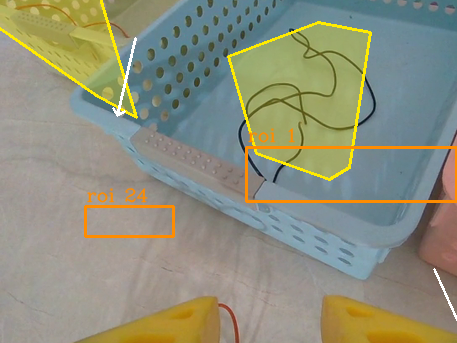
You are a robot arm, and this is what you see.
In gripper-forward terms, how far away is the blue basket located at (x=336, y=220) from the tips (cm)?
Looks like 4.8 cm.
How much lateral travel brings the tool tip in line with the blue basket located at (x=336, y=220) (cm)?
2.7 cm to the right, more or less.
